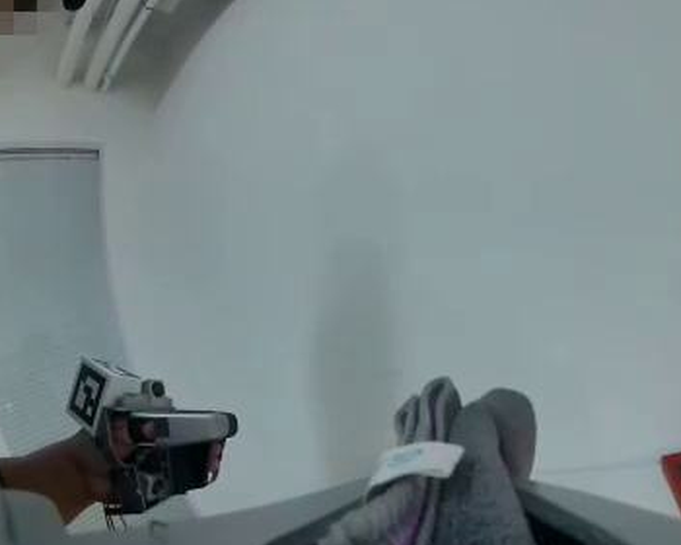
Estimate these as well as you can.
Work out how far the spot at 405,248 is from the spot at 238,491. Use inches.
46
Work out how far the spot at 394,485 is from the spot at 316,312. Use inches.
29
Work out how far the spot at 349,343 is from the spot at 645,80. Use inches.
33
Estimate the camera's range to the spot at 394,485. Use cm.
6
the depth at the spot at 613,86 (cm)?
34
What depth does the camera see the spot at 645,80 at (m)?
0.30
